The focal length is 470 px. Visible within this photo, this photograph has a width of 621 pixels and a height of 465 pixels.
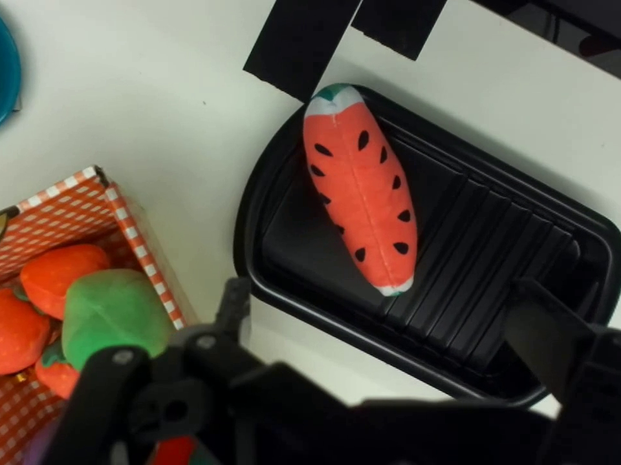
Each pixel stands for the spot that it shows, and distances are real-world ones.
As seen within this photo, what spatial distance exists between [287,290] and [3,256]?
0.176 meters

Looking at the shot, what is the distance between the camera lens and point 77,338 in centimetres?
25.0

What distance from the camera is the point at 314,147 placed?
270mm

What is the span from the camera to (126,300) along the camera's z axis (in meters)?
0.256

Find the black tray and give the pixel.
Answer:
(470, 239)

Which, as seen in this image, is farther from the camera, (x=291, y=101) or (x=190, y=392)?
(x=291, y=101)

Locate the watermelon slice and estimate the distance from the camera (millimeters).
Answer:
[363,194], 281 millimeters

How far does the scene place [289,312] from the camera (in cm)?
32.1

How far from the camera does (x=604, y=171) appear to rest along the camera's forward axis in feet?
1.122

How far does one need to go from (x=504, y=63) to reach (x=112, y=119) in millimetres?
268

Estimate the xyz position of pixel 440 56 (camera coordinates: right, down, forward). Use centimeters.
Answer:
(8.7, -11.8, 32.4)

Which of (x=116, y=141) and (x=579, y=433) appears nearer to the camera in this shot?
(x=579, y=433)

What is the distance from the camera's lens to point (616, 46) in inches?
14.27

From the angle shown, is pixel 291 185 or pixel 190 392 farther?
pixel 291 185

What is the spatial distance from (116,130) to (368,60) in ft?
0.583

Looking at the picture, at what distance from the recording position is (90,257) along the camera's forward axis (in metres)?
0.292

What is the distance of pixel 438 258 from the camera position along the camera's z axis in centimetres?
34.1

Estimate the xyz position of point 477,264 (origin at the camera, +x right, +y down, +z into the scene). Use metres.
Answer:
(0.117, 0.023, 0.342)

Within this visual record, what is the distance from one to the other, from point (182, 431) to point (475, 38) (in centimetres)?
30.8
